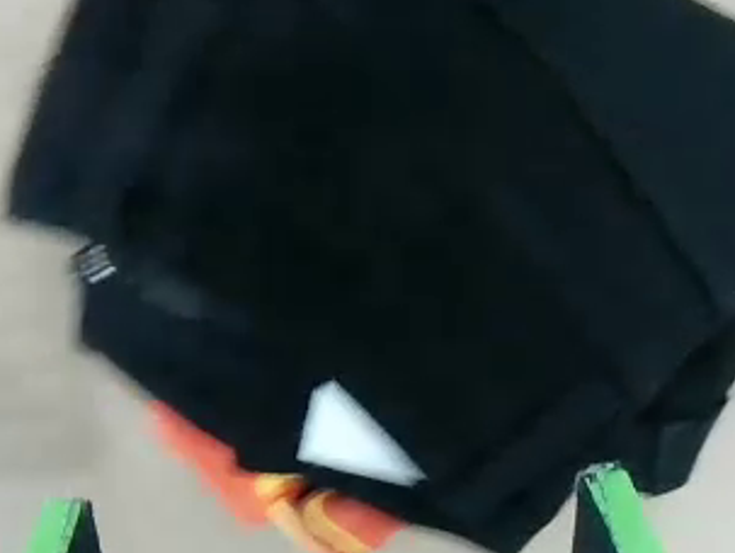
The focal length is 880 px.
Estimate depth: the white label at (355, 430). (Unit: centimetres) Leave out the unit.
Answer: 25.6
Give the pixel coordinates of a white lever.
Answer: Not in frame.
